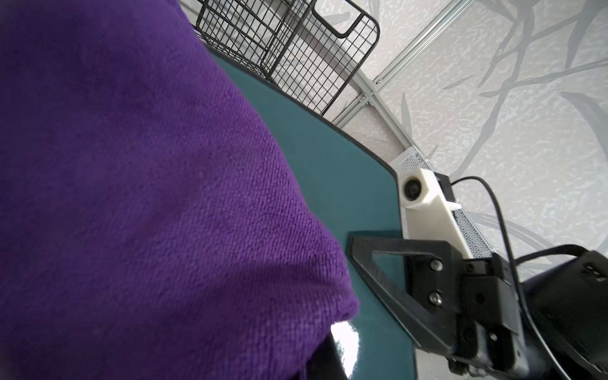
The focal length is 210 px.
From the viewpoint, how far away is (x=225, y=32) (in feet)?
1.087

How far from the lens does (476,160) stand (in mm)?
576

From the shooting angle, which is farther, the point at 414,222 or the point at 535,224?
the point at 535,224

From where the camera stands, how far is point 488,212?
56.2cm

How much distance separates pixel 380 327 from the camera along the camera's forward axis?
133 mm

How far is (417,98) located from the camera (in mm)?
658

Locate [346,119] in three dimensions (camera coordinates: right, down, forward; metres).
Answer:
(0.157, -0.232, 0.763)

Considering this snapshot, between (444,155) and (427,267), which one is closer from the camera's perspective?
(427,267)

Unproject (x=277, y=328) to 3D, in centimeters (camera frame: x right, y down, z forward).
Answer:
(-0.7, 3.7, 6.1)

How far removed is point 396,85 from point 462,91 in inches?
7.19

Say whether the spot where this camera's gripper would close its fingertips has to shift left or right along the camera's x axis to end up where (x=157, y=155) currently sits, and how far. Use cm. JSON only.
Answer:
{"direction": "left", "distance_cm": 5.4}

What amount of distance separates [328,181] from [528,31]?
0.742 m

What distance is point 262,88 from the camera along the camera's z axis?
5.45 inches

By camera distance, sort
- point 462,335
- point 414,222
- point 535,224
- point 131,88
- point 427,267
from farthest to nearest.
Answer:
point 535,224
point 414,222
point 427,267
point 462,335
point 131,88

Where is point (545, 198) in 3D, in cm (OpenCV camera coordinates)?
(57.3, 2.0, 50.3)

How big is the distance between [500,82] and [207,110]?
753 millimetres

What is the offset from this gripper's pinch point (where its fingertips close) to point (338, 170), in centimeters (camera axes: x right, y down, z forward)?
(2.5, -6.3, 5.5)

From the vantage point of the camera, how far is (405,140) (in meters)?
0.660

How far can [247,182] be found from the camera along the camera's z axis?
0.087m

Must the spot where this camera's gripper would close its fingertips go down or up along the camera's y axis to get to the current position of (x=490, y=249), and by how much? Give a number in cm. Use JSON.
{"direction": "down", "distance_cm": 9.0}

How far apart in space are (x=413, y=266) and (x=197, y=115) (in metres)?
0.165

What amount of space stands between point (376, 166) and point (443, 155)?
0.578m

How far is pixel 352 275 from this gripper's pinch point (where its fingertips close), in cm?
5.1

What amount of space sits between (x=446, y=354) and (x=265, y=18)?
465 mm

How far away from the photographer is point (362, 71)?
614 mm

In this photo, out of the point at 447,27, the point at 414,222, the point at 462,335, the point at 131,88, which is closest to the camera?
the point at 131,88

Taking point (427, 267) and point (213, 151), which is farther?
point (427, 267)
